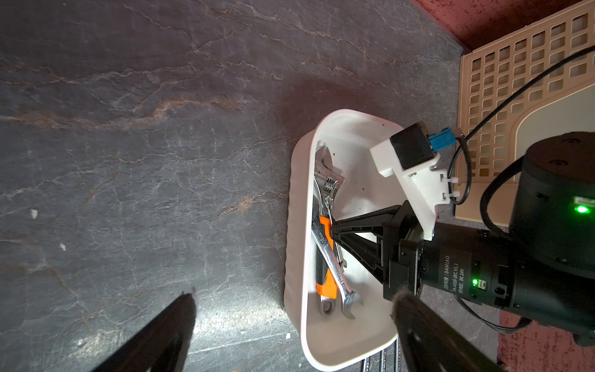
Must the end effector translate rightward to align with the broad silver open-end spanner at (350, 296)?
yep
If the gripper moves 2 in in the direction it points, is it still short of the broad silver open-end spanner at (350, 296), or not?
yep
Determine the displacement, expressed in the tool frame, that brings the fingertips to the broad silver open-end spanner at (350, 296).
right 2.9 in, down 6.2 in, forward 4.7 in
